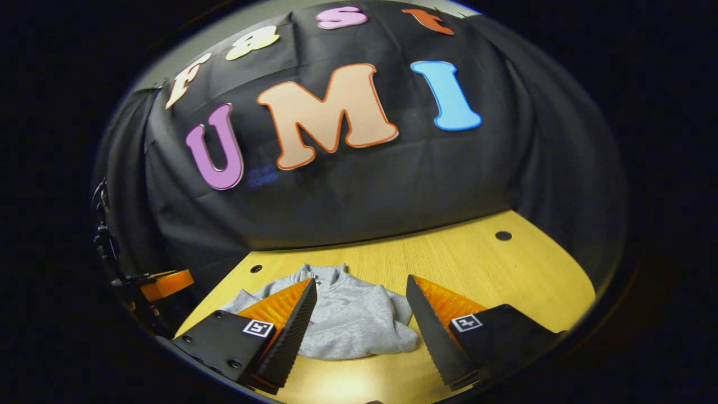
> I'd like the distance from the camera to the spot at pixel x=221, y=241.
~57.4 centimeters
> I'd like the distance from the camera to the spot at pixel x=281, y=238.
~56.6 centimeters
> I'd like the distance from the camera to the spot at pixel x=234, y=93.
~33.8 centimeters
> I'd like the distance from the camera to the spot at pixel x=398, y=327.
~25.7 centimeters
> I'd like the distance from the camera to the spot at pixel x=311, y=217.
~52.6 centimeters
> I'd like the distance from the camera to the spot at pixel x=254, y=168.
~45.1 centimeters
